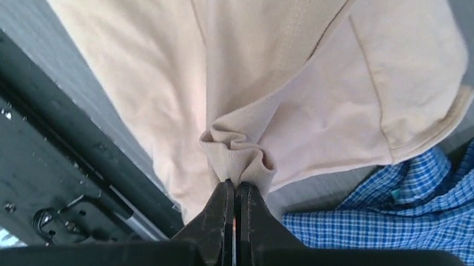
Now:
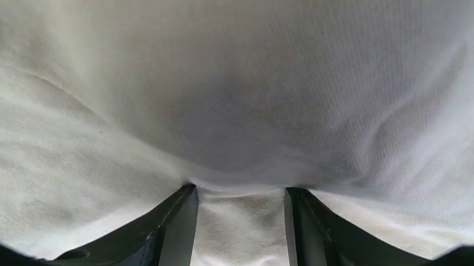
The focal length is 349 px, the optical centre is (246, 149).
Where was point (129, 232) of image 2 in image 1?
on the gripper
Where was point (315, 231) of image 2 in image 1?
on the gripper
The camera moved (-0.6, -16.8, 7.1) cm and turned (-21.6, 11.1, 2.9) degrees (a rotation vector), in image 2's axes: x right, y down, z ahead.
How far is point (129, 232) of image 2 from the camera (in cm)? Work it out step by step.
In image 1: it moves with the camera, so can't triangulate
Estimated depth ≈ 8.8 cm
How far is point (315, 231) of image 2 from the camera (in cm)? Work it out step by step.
In image 1: it moves with the camera, so can't triangulate
Estimated depth ≈ 9.2 cm
